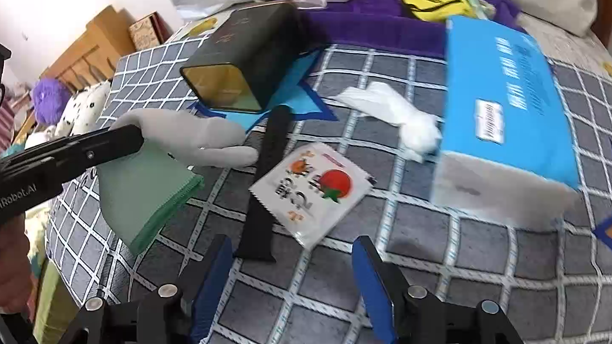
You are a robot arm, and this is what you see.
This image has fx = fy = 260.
For a 10 centimetres opening, is the snack packet narrow enough? Yes
what depth is the glove at (199, 142) at
Measure in centimeters. The distance from the camera to the glove at (199, 142) is 16.8 centimetres.
Estimate the real-world distance between the blue tissue pack at (506, 167) and the glove at (199, 142). Measure in centimeters. The blue tissue pack at (506, 167) and the glove at (199, 142) sit about 18.0 centimetres from each other.
hey which is further back, the snack packet or the blue tissue pack Of the pair the snack packet and the blue tissue pack, the one farther out is the snack packet.
